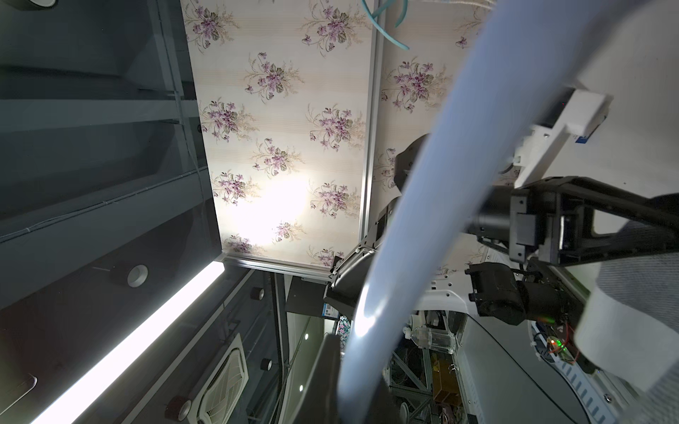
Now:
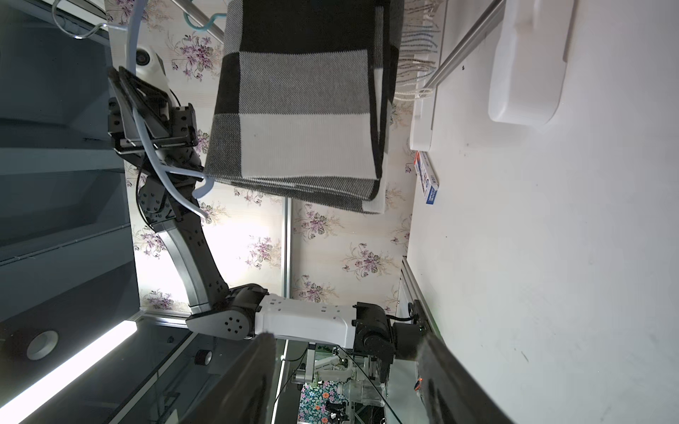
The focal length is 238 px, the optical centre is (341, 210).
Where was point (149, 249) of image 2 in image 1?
[227, 196]
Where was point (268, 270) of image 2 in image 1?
[343, 219]
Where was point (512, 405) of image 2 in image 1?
out of view
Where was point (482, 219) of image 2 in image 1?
out of view
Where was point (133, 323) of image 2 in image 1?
[221, 264]
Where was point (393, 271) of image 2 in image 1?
hidden
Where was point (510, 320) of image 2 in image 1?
out of view
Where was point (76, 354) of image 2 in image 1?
[182, 288]
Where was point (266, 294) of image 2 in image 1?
[374, 244]
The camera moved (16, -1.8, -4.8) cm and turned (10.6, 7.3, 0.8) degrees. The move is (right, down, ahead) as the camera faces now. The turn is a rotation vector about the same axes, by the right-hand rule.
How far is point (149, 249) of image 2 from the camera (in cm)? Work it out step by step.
Same point in image 1: (227, 196)
Lens distortion: small
Corrected for the turn = (227, 196) rotated by (-10.6, -7.3, -0.8) degrees = (186, 243)
Shift in x = 186 - 149 = 37 px
Pixels from centre = 186 - 341 = -155 px
Depth = (focal length * move right - pixels from centre * move ahead) / shift = (238 * 16 - (-155) * (-4.8)) / 37 = (3808 - 744) / 37 = 3064 / 37 = 82.8 cm
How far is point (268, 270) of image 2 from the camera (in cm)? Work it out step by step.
Same point in image 1: (343, 219)
Lens distortion: small
Corrected for the turn = (343, 219) rotated by (-10.6, -7.3, -0.8) degrees = (313, 264)
Shift in x = 313 - 268 = 45 px
Pixels from centre = 313 - 341 = -28 px
Depth = (focal length * move right - pixels from centre * move ahead) / shift = (238 * 16 - (-28) * (-4.8)) / 45 = (3808 - 134.4) / 45 = 3673.6 / 45 = 81.6 cm
